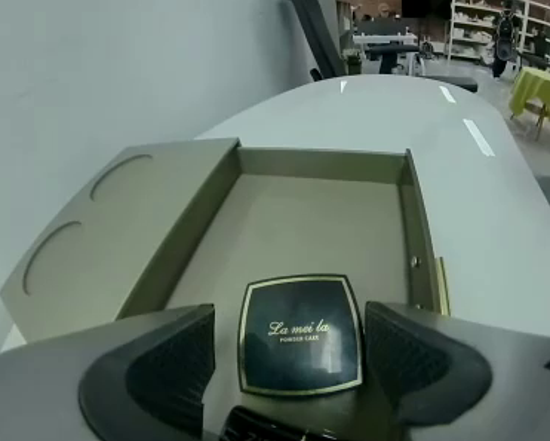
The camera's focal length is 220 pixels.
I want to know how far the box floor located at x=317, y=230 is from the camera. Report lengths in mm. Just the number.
189
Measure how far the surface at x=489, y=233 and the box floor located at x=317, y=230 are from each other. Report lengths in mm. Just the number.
154
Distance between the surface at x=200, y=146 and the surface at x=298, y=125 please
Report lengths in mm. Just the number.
171
